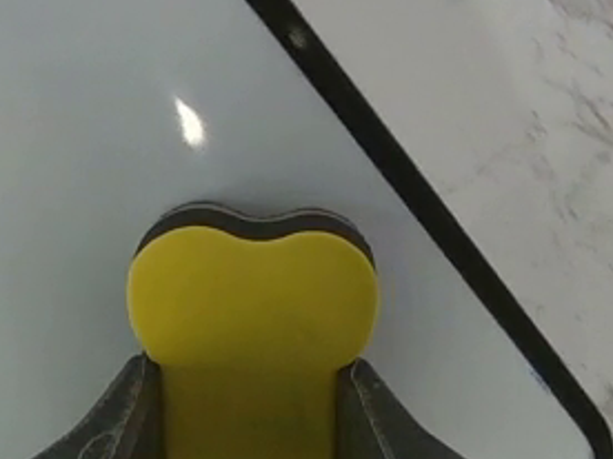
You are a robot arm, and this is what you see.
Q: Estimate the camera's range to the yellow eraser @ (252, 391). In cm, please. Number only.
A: 13.8
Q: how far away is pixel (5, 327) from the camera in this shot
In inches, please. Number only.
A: 5.9
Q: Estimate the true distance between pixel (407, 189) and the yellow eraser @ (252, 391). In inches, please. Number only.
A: 1.7
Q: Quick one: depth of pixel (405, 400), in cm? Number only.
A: 15.4
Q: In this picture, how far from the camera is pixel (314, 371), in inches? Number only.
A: 5.4
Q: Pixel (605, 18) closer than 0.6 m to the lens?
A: yep
